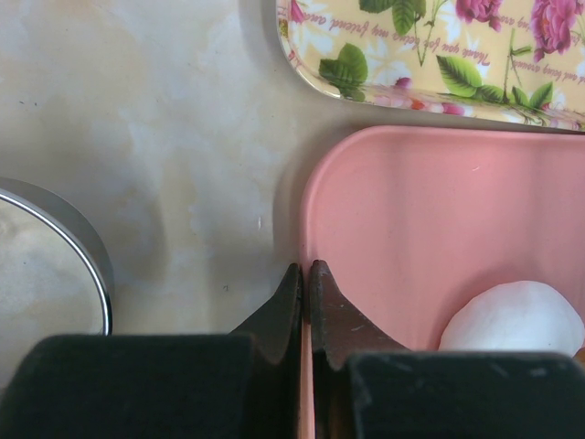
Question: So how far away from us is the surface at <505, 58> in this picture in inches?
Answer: 6.7

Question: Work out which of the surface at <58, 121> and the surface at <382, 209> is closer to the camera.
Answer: surface at <58, 121>

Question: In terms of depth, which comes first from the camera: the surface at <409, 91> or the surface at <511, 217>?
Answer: surface at <409, 91>

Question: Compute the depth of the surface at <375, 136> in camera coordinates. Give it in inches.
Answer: 6.0

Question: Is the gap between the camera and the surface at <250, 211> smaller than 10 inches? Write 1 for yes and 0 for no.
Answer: 1

